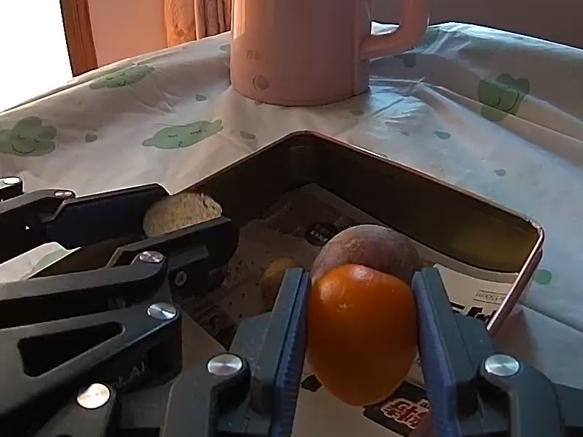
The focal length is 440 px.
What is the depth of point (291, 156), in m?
0.252
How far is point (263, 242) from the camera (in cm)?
23.5
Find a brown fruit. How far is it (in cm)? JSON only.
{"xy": [386, 250], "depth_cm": 16.5}
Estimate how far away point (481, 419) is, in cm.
6.6
